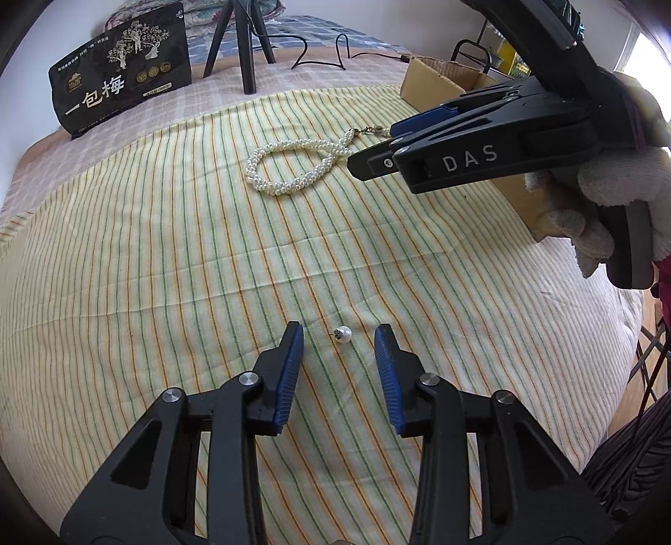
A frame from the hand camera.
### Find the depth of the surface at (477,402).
~0.067 m.

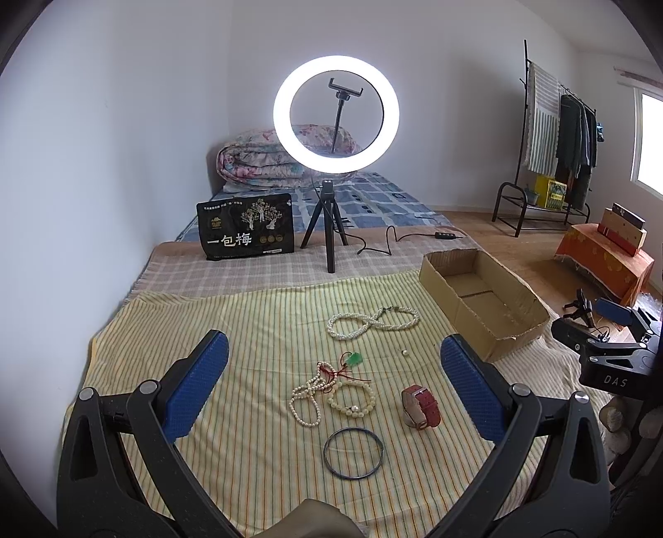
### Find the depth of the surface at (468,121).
~1.636 m.

